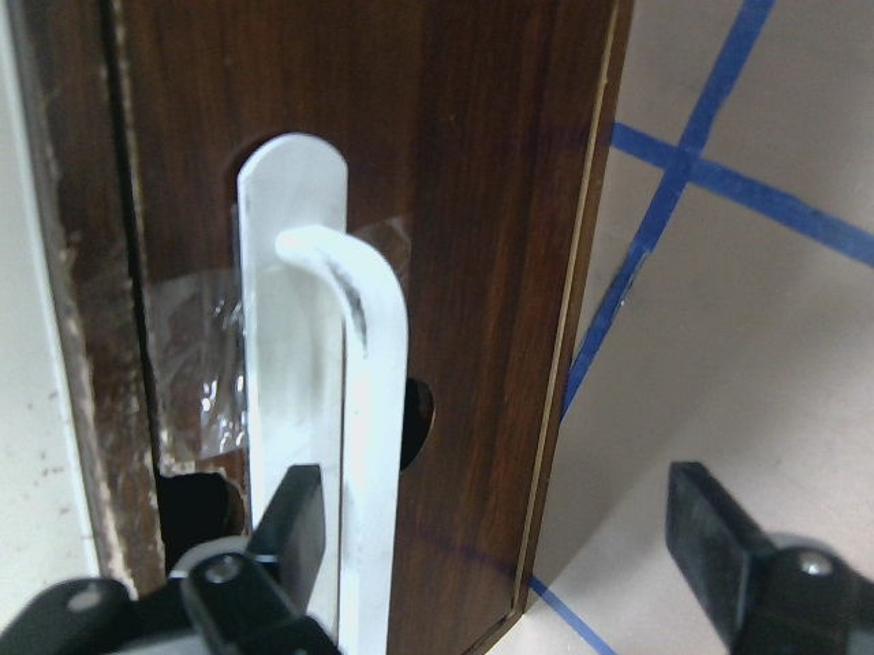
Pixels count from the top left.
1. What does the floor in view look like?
It is a pale beige or grey floor with strips of blue across it.
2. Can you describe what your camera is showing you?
I see a dark brown wooden panel with a white handle on a white backing plate, and some clear tape beside it. There are dark holes in the wood near the handle, and a pale floor with blue lines lies to the right. My two black gripper fingers show at the bottom of the view.
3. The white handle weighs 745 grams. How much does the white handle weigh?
The white handle weighs 745 grams.
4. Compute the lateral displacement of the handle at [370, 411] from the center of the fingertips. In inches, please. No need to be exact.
left: 1
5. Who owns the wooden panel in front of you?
I can't tell who owns it from this photo.
